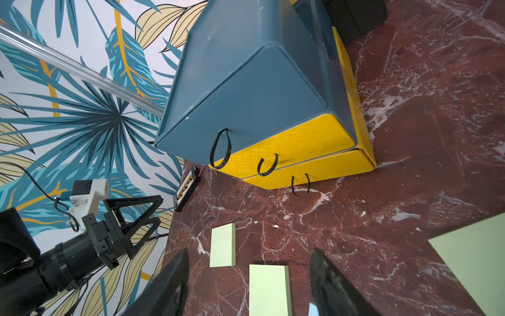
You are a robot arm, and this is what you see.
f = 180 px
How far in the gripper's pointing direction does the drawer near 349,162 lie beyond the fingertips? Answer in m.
0.132 metres.
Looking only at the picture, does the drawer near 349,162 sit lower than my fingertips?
No.
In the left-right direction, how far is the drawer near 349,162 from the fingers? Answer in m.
About 0.125 metres right.
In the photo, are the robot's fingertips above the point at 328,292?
Yes.
